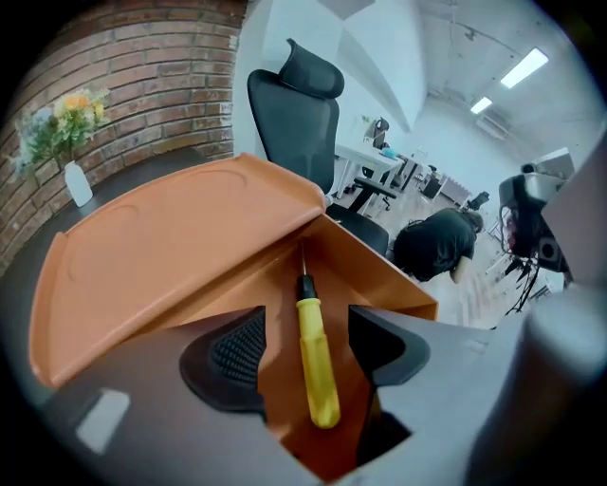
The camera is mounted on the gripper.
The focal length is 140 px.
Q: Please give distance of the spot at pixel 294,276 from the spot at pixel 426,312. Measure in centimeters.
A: about 11.6 cm
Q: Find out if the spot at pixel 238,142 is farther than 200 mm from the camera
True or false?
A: true
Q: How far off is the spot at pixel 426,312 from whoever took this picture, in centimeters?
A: about 8.2 cm
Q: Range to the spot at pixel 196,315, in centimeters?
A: about 8.8 cm
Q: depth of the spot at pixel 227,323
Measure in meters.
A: about 0.060 m
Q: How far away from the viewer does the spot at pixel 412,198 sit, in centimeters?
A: about 263.4 cm
